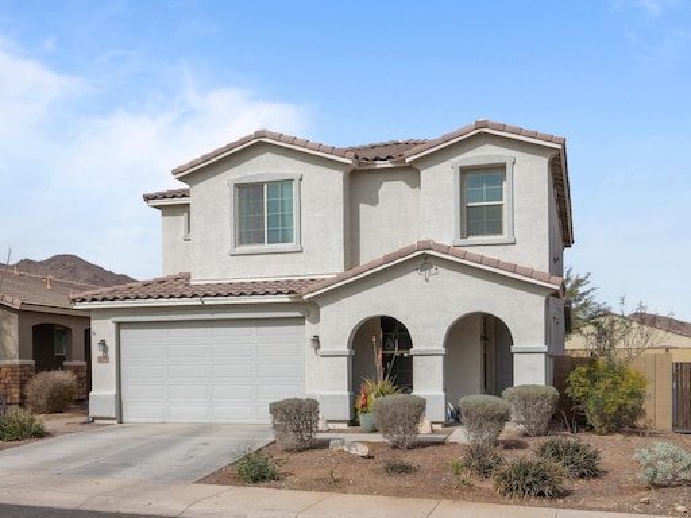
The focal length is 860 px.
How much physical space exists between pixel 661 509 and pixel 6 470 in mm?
10397

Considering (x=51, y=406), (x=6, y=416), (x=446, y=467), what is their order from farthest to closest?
(x=51, y=406) > (x=6, y=416) > (x=446, y=467)

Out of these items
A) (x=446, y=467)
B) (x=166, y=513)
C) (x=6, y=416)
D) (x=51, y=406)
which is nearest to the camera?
(x=166, y=513)

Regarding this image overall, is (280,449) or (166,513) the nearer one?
(166,513)

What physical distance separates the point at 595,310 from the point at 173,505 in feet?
112

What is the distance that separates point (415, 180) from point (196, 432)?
7773 mm

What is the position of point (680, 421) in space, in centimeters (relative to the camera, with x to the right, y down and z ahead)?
(739, 358, 1918)

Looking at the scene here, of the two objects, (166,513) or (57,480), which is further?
(57,480)

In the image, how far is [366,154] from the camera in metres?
21.5

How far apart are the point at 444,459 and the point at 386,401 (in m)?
1.54

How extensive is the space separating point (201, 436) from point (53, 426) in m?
4.50

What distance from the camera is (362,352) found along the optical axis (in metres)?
20.1

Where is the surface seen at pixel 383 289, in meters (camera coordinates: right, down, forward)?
(0.82, 0.65, 18.36)

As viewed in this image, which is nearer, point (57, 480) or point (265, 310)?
point (57, 480)

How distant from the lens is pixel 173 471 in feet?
46.6

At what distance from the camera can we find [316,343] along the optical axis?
1909cm

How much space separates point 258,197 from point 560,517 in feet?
40.7

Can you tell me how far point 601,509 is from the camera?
1143cm

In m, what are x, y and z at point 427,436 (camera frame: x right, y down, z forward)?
(1.56, 3.40, 16.56)

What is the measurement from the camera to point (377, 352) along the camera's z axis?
19295mm

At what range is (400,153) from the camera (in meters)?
21.0

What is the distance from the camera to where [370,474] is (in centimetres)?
1341

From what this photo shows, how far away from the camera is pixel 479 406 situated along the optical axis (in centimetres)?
1408
